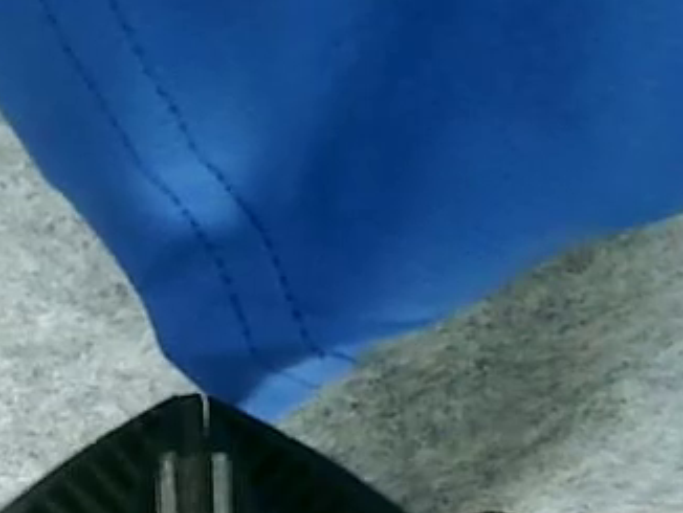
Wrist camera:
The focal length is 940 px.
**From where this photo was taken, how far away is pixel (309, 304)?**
13.7 cm

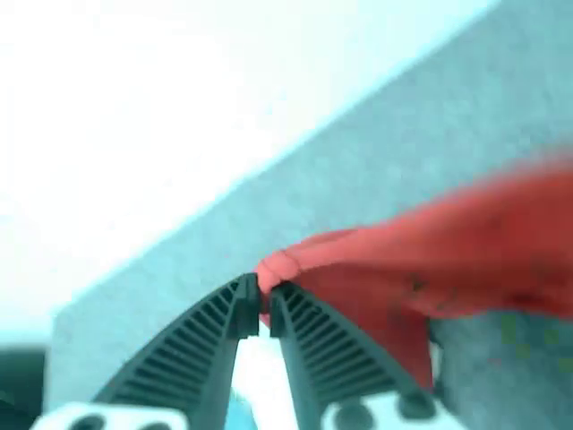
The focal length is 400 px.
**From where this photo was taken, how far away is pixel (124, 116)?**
48.8 cm

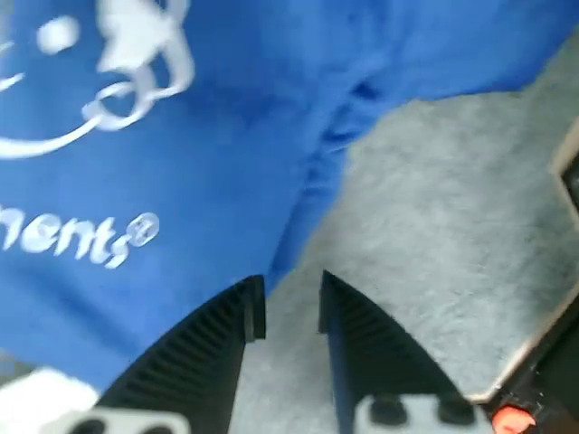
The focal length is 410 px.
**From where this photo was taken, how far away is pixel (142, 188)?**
18.3 cm

